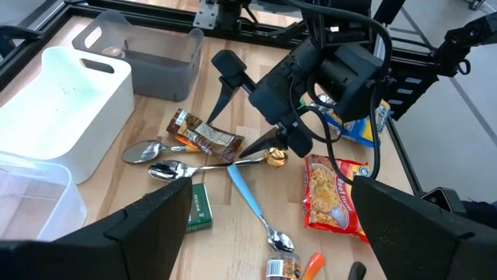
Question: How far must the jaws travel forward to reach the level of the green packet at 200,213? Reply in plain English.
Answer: Along where the gripper points, the separation between its tips and the green packet at 200,213 is 17.7 centimeters.

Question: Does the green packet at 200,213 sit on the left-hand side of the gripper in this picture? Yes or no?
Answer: Yes.

